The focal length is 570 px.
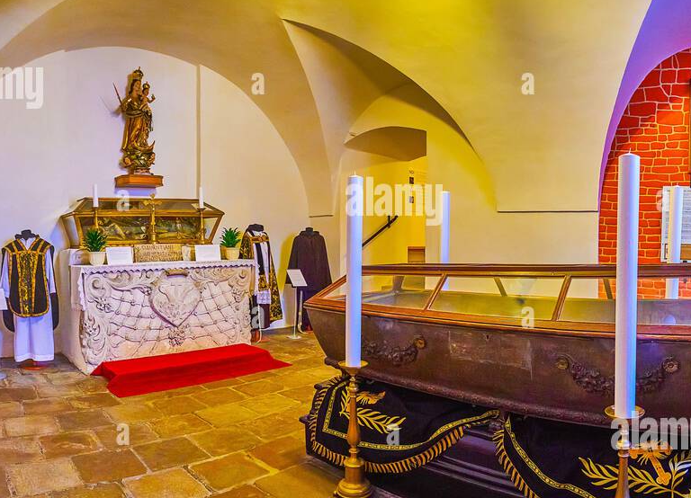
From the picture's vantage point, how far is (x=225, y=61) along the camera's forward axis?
23.6ft

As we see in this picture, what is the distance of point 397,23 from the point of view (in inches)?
221

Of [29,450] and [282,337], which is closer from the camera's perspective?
[29,450]

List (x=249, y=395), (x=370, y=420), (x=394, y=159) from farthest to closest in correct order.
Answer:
(x=394, y=159) → (x=249, y=395) → (x=370, y=420)

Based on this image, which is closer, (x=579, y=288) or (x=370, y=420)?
(x=370, y=420)

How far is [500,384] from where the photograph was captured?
2331 mm

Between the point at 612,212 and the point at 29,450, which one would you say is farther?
the point at 612,212

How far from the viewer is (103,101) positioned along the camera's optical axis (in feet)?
22.6

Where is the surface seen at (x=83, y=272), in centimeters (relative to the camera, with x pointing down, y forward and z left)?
(22, 551, 239)

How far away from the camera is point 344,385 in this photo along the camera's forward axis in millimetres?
3125

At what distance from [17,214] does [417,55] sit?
180 inches

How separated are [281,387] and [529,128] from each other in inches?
134

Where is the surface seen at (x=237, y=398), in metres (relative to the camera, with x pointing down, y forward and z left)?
(1.18, 4.61, 0.83)

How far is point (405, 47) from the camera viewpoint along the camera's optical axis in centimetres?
579

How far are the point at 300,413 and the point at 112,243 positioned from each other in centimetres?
349

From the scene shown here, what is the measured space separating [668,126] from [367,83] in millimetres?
3483

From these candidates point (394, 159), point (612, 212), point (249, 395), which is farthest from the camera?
point (394, 159)

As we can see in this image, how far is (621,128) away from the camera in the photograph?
5.57 m

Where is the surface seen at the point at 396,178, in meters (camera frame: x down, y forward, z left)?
(-1.23, 9.94, -0.91)

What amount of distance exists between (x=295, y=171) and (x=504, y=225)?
10.5 feet

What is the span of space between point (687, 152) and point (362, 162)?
4377 mm

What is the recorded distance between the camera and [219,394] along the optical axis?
4.77 m

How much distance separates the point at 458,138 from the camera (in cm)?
662
